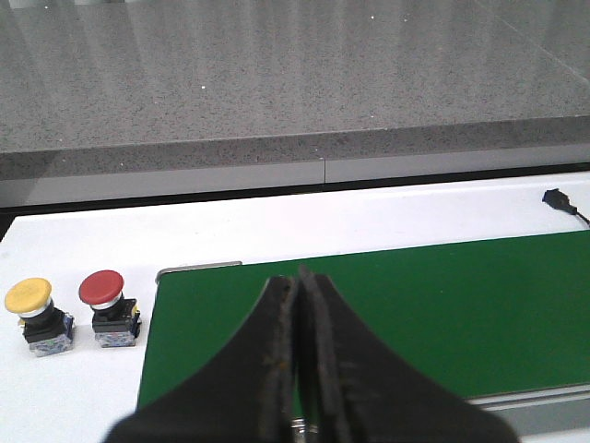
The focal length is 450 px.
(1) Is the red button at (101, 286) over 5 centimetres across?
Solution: no
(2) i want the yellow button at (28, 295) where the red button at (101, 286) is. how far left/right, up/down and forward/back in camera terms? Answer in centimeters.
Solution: 6.3 centimetres right, then 0.7 centimetres up, then 0.6 centimetres forward
